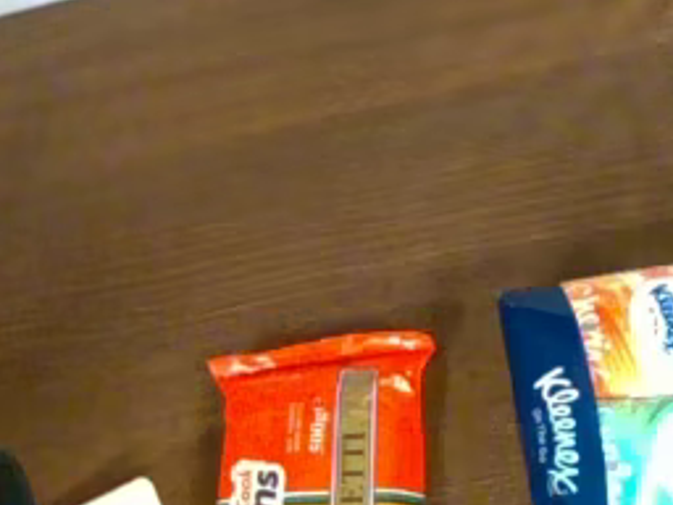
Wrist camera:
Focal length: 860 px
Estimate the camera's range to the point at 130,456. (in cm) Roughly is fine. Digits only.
43
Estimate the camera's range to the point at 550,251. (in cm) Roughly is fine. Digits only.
40
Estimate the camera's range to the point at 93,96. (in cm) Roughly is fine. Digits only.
55
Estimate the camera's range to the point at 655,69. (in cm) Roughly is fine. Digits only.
42
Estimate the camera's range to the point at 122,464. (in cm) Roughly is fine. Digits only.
43
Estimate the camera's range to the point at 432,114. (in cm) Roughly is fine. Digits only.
45
